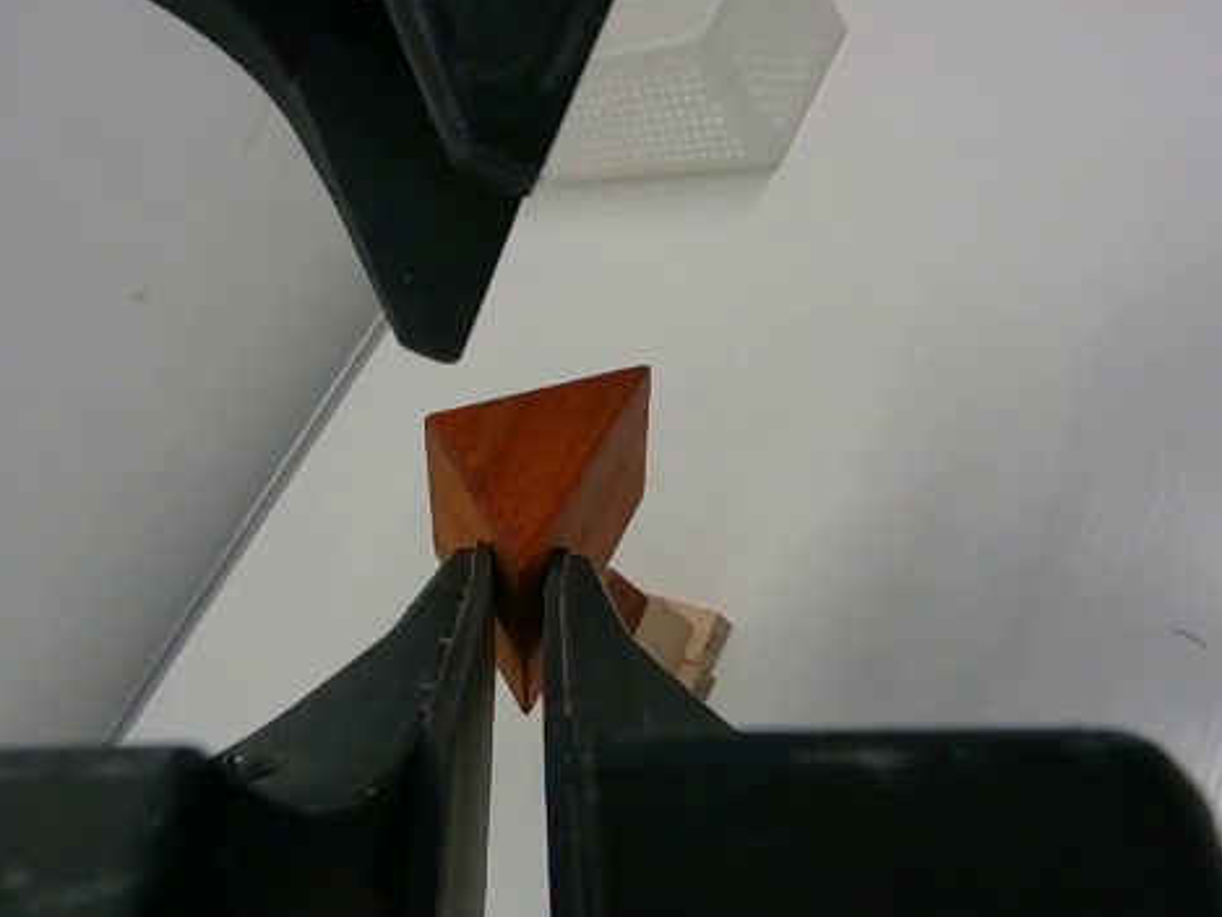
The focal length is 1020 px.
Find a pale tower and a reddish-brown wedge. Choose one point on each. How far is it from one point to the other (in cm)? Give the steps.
Pale tower: pixel (681, 639), depth ≈ 44.3 cm
Reddish-brown wedge: pixel (540, 459), depth ≈ 15.4 cm
Gap across the image ≈ 9.6 cm
Depth gap = 44.3 - 15.4 = 28.9 cm
Straight-line distance = √(gap across the image² + depth gap²) = √(9.6² + 28.9²) = 30.5 cm
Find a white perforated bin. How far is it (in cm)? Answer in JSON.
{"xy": [676, 74], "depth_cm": 57.4}
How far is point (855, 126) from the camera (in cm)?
58.5
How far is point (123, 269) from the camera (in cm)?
70.6
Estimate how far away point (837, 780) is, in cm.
3.3
